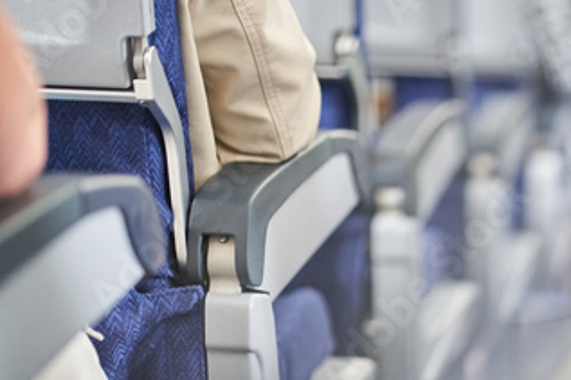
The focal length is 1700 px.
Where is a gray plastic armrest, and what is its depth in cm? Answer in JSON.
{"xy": [269, 200], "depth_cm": 226.2}
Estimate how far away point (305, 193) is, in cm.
240.6
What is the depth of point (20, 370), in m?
1.820
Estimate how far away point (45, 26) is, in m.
2.105
